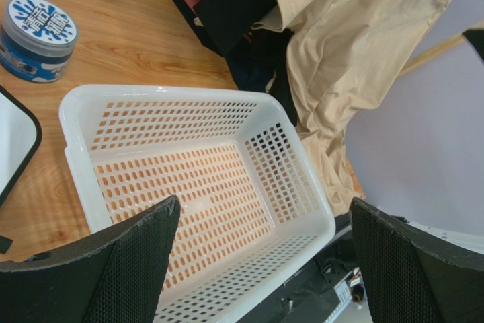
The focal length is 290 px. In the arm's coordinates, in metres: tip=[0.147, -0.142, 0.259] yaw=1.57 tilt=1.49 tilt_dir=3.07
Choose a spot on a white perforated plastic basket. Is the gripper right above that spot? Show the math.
White perforated plastic basket: at (198, 144)
Where the gripper would land: (100, 278)
Error right in the image ≈ 0.085 m
Error up in the image ≈ 0.223 m
Image right, in the arm's axes = (cos(yaw), sin(yaw)) = (cos(1.57), sin(1.57)) = (0.001, 1.000)
Image up, in the arm's axes = (-sin(yaw), cos(yaw)) = (-1.000, 0.001)
Move = error right × image right + error up × image up = 0.085 × (0.001, 1.000) + 0.223 × (-1.000, 0.001) = (-0.223, 0.085) m
New position = tip + move = (0.147, -0.142) + (-0.223, 0.085) = (-0.076, -0.057) m
Distance to move = √((-0.223)² + 0.085²) = 0.239 m
Lined up (within 0.02 m)? 0.239 ≥ 0.02, so no
